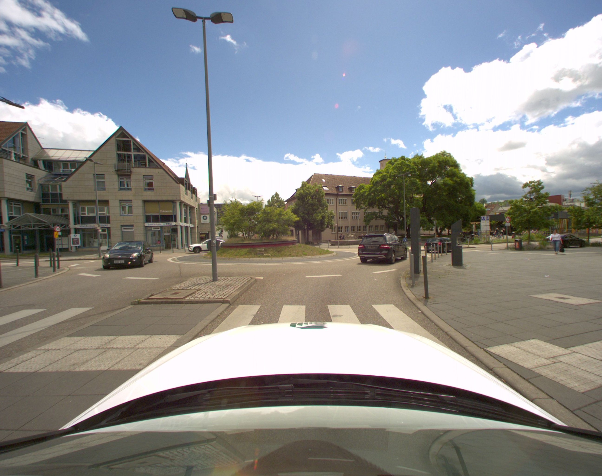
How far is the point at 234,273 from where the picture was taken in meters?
9.84

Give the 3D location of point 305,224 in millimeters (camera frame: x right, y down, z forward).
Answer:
(152, -2405, 44253)

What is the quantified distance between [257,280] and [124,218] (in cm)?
3219

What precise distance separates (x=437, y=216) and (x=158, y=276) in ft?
138

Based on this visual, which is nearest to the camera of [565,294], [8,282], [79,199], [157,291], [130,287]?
[565,294]

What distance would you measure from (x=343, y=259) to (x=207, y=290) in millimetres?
11271

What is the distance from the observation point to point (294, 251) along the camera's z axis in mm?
17686

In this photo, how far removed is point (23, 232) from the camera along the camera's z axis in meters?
28.1

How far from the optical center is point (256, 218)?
64.8ft

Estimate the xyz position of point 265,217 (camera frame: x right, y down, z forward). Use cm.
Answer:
(-333, -160, 1872)

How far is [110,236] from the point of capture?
98.5 ft

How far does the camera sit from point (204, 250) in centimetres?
2679

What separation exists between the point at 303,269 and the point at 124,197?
105ft

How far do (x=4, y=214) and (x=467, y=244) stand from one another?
5825 centimetres

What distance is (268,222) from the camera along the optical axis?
799 inches

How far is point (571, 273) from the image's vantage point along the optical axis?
25.4ft

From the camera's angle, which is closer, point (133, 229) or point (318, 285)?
point (318, 285)

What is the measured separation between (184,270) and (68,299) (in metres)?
5.06

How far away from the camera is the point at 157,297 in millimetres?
5324

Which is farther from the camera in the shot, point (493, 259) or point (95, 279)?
point (493, 259)

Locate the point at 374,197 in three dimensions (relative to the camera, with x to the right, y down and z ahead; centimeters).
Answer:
(1293, -724, 4231)

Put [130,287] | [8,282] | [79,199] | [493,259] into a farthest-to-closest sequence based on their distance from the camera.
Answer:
[79,199], [493,259], [8,282], [130,287]

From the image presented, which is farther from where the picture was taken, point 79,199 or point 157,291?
point 79,199
